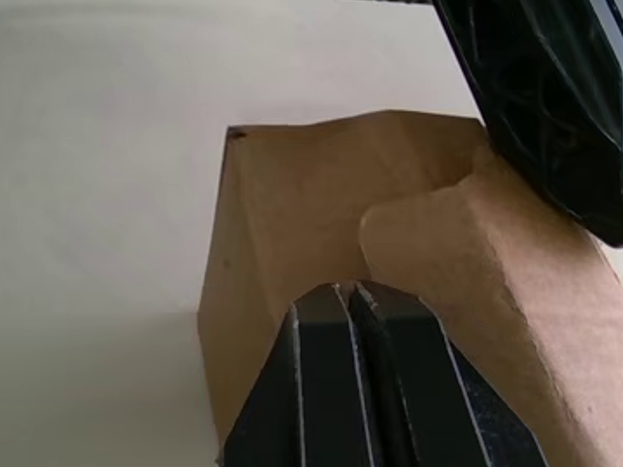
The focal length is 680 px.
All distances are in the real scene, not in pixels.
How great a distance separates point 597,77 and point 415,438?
3.47 inches

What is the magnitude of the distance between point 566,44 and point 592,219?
0.032 meters

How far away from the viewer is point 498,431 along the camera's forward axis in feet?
0.219

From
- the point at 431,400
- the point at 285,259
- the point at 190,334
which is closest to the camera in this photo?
the point at 431,400

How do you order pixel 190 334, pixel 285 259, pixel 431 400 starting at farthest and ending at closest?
pixel 190 334 > pixel 285 259 > pixel 431 400

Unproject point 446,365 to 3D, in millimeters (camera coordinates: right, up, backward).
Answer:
(15, -14, -74)

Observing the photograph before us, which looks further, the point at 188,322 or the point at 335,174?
the point at 188,322

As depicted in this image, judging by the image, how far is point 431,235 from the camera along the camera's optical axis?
113 millimetres

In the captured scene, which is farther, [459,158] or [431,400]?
[459,158]

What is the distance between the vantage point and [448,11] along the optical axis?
0.141 metres

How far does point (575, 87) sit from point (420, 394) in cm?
8.0

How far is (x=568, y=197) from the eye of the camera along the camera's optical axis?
0.130m

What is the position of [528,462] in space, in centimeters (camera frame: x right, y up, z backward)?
(2.1, -2.2, -6.4)

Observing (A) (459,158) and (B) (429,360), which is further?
(A) (459,158)

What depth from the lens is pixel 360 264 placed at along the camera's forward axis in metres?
0.116

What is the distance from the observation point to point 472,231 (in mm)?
112

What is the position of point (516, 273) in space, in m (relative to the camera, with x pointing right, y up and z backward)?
(0.032, -0.006, -0.108)

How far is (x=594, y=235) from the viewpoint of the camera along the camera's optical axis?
0.130m

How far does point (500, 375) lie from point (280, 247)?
43 mm

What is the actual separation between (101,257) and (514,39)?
4.54 inches

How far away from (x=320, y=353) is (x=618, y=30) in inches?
3.55

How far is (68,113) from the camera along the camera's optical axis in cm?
21.2

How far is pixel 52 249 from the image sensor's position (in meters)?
0.180
